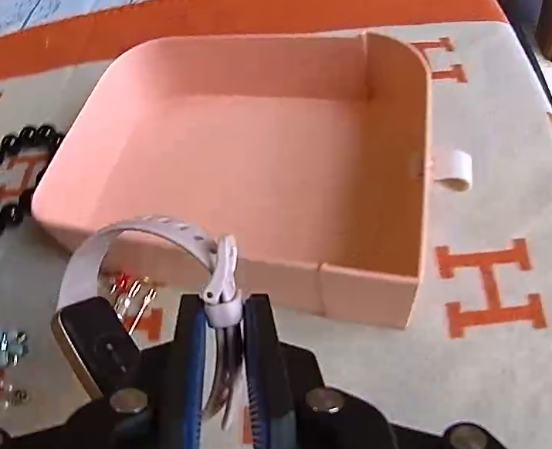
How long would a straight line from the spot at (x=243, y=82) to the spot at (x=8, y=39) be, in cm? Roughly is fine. 29
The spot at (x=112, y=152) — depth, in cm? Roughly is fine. 26
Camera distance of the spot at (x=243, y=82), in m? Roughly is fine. 0.27
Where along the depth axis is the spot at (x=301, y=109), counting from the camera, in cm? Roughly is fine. 27
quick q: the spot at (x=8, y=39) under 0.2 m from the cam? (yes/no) no
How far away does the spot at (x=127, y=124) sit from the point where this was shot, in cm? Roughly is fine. 27
